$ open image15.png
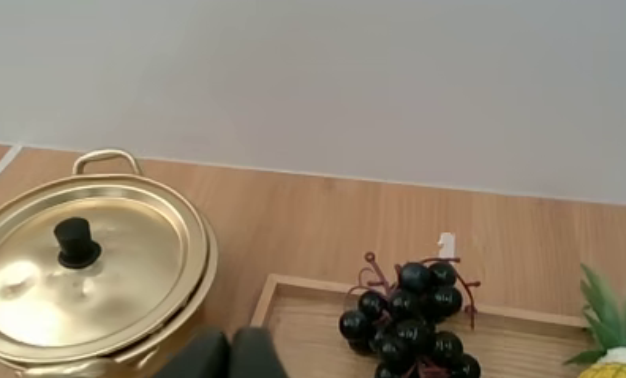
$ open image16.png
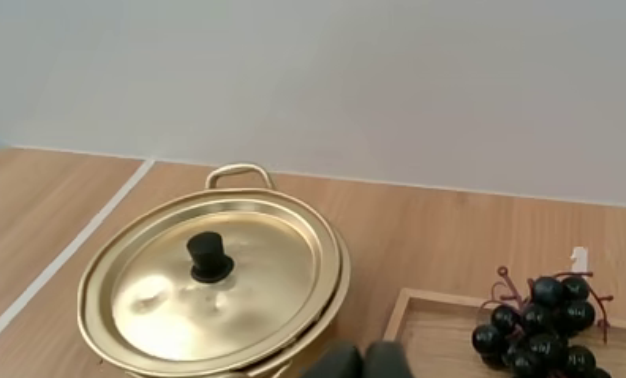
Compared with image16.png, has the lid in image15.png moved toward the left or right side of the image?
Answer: left
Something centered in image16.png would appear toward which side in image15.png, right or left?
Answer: left
